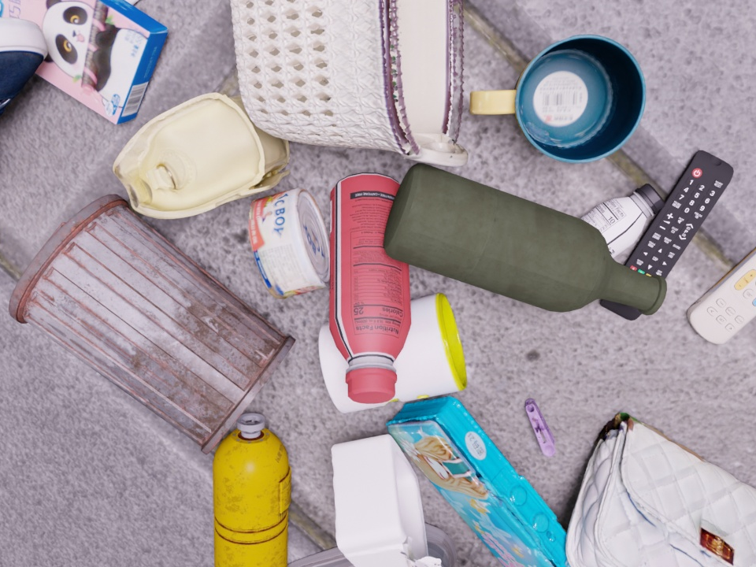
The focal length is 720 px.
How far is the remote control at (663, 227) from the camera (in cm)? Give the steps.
Edges: (719, 158), (618, 314)
Real size parallel to the image plane ≈ 15.0 cm
Size in pixels = √((719 − 618)² + (314 − 158)²) = 186 px
Depth = focal length × real size / size in pixels = 720 × 15.0 / 186 = 58.1 cm
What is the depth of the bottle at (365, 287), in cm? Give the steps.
Edges: (370, 172), (370, 404)
Real size parallel to the image plane ≈ 17.8 cm
Size in pixels = 404 − 172 = 232 px
Depth = focal length × real size / size in pixels = 720 × 17.8 / 232 = 55.2 cm
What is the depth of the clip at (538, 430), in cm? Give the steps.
Edges: (528, 398), (552, 456)
Real size parallel to the image plane ≈ 5.5 cm
Size in pixels = √((552 − 528)² + (456 − 398)²) = 63 px
Depth = focal length × real size / size in pixels = 720 × 5.5 / 63 = 62.9 cm
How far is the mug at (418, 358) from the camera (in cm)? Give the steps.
Edges: (321, 373), (460, 338)
Real size parallel to the image plane ≈ 12.0 cm
Size in pixels = √((460 − 321)² + (373 − 338)²) = 143 px
Depth = focal length × real size / size in pixels = 720 × 12.0 / 143 = 60.4 cm
